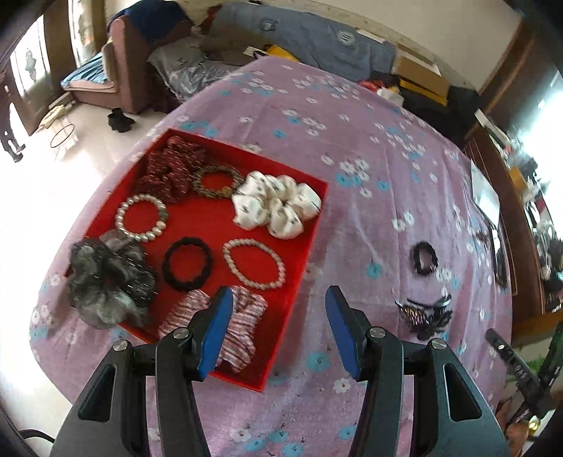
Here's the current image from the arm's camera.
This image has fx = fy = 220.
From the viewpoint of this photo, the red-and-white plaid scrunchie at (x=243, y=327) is 16.8cm away.
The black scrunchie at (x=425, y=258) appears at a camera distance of 28.3cm.
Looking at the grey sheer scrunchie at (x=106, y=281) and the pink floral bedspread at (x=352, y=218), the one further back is the pink floral bedspread.
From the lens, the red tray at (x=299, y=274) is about 20.5cm away.
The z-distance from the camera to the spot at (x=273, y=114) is 35.1cm.
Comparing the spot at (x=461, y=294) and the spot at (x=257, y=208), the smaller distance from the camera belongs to the spot at (x=257, y=208).
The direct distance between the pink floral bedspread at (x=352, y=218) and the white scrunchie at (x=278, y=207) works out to 11.4cm.
